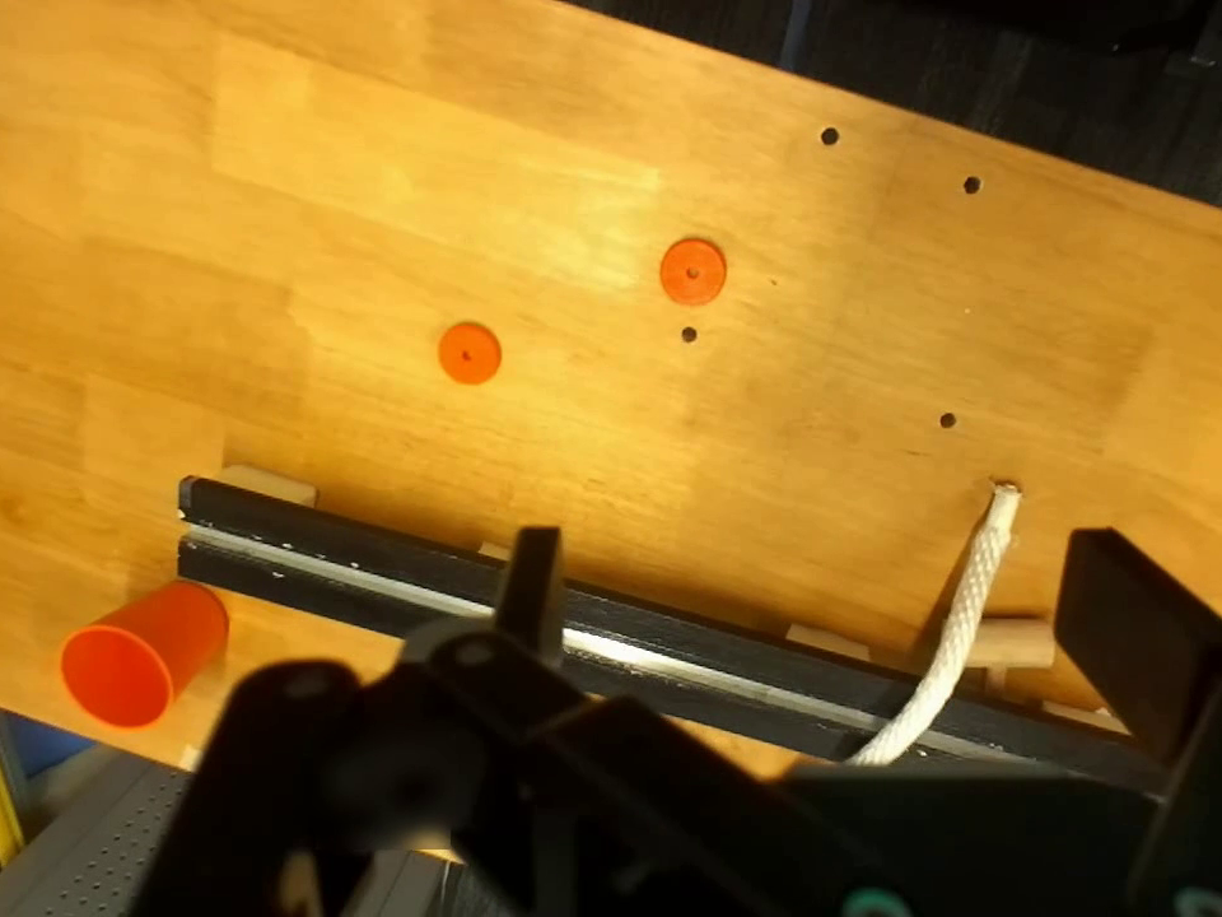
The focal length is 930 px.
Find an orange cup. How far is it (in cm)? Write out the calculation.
Location: (133, 657)
Edge pixels: (123, 606), (171, 700)
Apparent size = √((171 - 123)² + (700 - 606)²) = 106 px
Real size ≈ 7.0 cm
Distance from the camera = focal length × real size / apparent size = 930 × 7.0 / 106 = 61.4 cm
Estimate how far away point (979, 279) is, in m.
0.52
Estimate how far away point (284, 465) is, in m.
0.63
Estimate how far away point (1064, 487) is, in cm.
54.8
